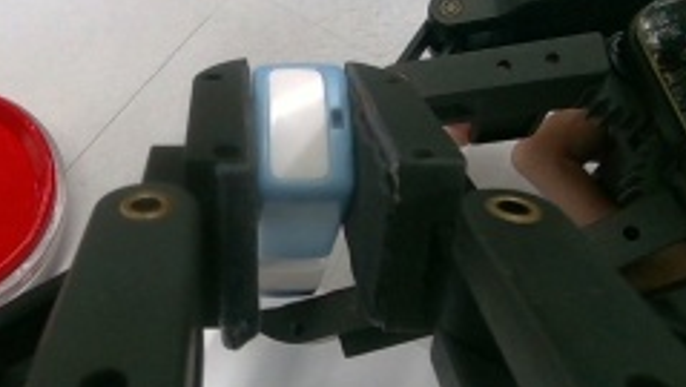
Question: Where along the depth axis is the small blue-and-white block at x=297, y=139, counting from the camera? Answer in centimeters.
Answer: About 10.4 centimeters.

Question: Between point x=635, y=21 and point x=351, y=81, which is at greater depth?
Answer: Point x=635, y=21.

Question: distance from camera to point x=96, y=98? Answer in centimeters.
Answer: About 21.0 centimeters.

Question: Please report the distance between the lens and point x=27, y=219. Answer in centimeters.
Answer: About 16.7 centimeters.

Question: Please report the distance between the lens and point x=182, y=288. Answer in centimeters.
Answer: About 6.5 centimeters.

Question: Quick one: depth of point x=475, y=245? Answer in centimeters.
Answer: About 7.8 centimeters.

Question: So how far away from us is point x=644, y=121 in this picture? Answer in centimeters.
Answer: About 14.5 centimeters.

